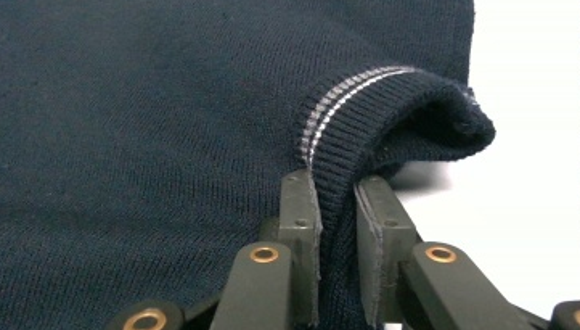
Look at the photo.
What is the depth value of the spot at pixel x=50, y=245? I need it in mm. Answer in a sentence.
The distance from the camera to the spot at pixel x=50, y=245 is 116 millimeters.
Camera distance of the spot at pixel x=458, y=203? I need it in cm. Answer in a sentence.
The z-distance from the camera to the spot at pixel x=458, y=203 is 12.2 centimeters.
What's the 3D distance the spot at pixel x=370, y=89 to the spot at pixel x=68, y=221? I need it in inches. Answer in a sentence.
The real-world distance between the spot at pixel x=370, y=89 and the spot at pixel x=68, y=221 is approximately 4.5 inches.
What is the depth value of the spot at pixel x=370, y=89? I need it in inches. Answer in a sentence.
From where the picture was taken, the spot at pixel x=370, y=89 is about 4.0 inches away.
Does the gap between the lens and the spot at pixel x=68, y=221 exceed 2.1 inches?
Yep.
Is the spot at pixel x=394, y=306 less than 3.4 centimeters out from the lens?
Nope.
